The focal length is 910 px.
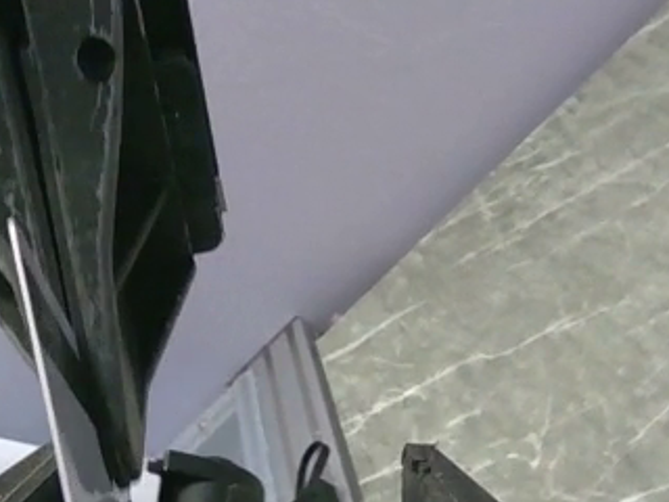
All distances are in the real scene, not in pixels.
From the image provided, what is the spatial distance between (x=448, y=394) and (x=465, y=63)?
0.857 ft

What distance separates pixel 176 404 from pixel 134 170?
25.42 inches

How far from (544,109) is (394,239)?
157 millimetres

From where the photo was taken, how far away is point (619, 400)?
49.8cm

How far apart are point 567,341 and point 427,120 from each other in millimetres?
245

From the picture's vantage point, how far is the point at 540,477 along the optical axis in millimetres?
507

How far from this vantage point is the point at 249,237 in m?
0.752

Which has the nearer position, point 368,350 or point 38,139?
point 38,139

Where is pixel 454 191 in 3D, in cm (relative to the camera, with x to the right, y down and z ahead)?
(9.8, -4.7, 76.4)

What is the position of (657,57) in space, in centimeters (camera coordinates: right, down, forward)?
(22.0, -13.1, 65.2)

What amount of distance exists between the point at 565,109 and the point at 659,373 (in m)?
0.266

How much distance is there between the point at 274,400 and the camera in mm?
752

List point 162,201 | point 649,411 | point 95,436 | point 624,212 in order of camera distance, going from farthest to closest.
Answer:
point 624,212 → point 649,411 → point 162,201 → point 95,436

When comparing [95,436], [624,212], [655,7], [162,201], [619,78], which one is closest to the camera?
[95,436]

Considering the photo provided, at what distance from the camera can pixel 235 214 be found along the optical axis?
2.420 ft

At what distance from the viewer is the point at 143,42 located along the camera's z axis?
19.8cm

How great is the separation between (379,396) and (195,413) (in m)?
0.243

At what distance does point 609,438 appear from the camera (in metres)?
0.489

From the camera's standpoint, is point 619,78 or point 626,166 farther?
point 619,78

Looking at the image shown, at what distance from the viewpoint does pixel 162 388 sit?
2.664ft

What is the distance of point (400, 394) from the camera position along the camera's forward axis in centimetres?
64.1

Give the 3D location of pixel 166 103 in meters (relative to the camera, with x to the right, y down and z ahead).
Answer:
(-0.039, -0.034, 0.213)

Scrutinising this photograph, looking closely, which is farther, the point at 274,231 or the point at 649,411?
the point at 274,231
